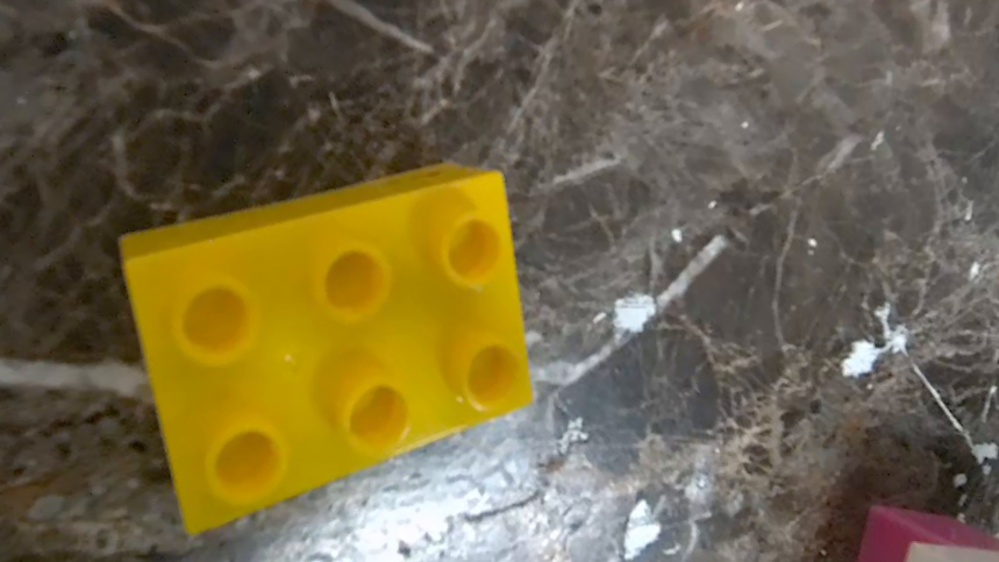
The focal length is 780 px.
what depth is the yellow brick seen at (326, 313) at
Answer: 3.8 in
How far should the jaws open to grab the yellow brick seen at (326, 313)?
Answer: 1.3 in
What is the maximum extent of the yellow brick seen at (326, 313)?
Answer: 1.9 in
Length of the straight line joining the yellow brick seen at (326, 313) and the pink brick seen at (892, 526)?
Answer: 5.4 in
